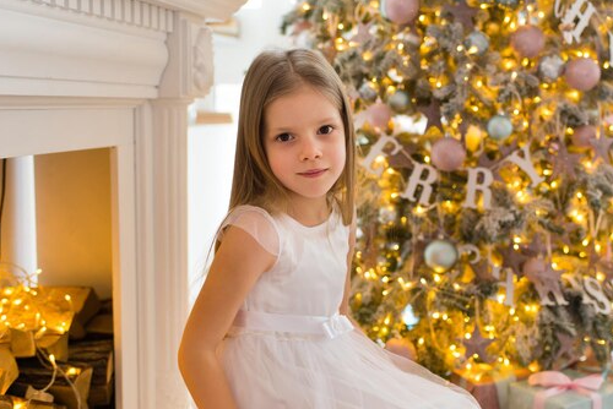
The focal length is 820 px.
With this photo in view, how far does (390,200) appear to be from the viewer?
247 cm

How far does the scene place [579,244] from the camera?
8.26 ft

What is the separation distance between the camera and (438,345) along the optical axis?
2.47 meters

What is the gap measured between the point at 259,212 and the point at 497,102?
4.00 ft

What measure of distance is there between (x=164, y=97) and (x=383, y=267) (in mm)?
1024

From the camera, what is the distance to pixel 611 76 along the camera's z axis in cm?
244

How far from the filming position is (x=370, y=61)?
7.98 feet

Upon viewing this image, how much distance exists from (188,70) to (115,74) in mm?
243

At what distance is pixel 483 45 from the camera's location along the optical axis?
2.26 meters

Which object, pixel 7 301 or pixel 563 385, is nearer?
pixel 7 301

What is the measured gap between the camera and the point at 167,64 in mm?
1717

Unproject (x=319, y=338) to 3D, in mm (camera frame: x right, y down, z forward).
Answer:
(21, 221, 1348)

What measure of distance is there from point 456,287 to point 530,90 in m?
0.61

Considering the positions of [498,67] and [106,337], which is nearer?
[106,337]

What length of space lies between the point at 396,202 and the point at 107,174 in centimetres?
93

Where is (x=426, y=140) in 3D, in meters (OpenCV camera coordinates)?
(0.36, -0.19, 2.44)

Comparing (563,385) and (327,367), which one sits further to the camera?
(563,385)

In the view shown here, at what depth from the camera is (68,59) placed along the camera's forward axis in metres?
1.35

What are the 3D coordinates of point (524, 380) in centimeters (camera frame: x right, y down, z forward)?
(64, 52, 240)

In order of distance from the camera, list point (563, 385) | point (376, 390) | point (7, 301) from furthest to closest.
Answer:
1. point (563, 385)
2. point (7, 301)
3. point (376, 390)

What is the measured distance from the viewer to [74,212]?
6.42 feet

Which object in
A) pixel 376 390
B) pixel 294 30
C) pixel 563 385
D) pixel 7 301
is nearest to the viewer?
pixel 376 390

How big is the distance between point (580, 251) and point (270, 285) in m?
1.51
